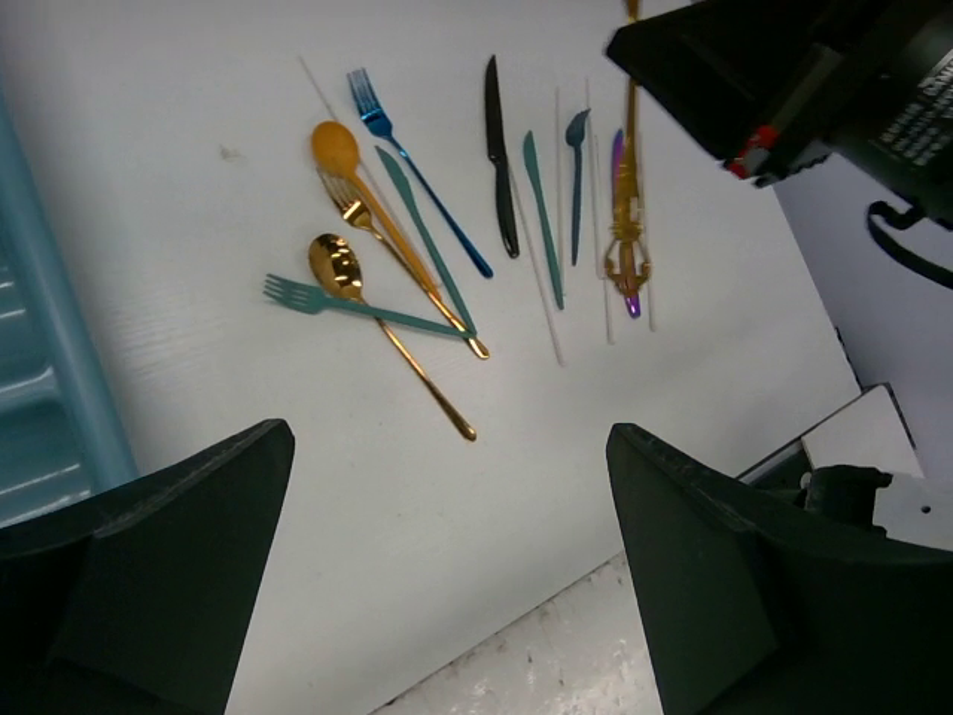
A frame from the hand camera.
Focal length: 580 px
(1) Which direction, right or left, would a camera pan that heads away from the teal fork near (x=320, y=295)?
1) left
2) right
Solution: 2) right
(2) If a horizontal line swept up the image from its bottom edge, which would it touch first, the teal fork near (x=320, y=295) or the blue fork near (x=410, y=157)?
1) the blue fork
2) the teal fork
Solution: 2) the teal fork
